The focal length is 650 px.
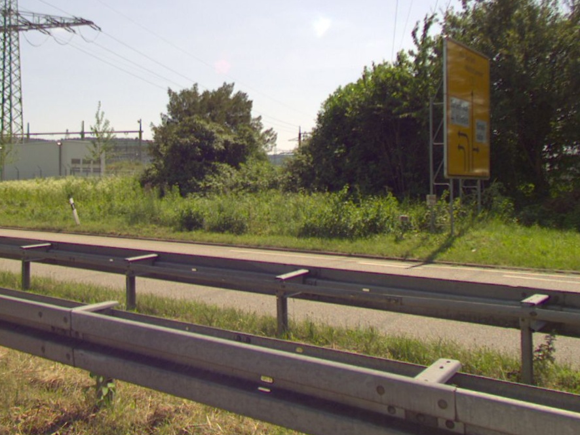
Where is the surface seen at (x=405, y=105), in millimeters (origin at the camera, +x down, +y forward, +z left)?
(-4040, 24861, -4129)

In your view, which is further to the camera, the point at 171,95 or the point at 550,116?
the point at 171,95

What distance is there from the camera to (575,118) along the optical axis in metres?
25.6

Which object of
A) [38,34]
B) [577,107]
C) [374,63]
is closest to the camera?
[577,107]

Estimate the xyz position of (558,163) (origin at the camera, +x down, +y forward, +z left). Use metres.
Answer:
(-1.98, 25.75, -9.58)

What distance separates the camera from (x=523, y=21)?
2381 cm

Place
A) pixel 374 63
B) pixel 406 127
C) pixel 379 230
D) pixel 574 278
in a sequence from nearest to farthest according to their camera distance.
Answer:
pixel 574 278 → pixel 379 230 → pixel 374 63 → pixel 406 127

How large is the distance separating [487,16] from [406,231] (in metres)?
10.1

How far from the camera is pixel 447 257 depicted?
15508mm

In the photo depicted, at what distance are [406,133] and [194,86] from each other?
42.4ft

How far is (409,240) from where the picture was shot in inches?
678

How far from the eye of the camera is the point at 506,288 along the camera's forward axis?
36.7 feet

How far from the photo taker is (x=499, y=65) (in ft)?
77.7

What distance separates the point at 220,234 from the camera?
19831 mm

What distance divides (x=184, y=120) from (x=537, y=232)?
17705 mm

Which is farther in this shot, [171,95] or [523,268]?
[171,95]

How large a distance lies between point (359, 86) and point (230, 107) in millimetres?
8383

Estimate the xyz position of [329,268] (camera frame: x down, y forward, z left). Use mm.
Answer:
(984, 13531, -750)

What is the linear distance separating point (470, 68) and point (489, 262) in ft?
18.8

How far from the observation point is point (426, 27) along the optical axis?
24959 mm

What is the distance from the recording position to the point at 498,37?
2336 cm

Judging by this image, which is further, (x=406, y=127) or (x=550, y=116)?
(x=406, y=127)

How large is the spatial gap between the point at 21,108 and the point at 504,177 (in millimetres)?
51592
